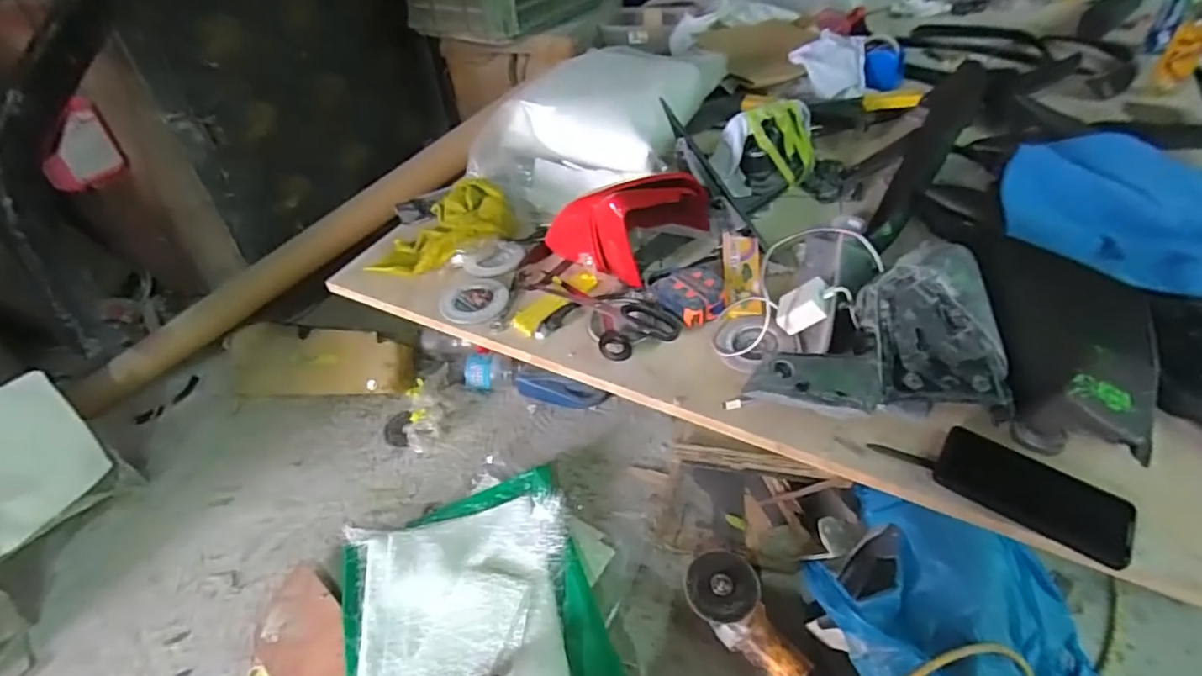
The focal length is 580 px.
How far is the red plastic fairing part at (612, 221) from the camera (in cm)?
89.1
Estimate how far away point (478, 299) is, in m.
0.853
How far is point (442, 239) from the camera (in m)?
0.919
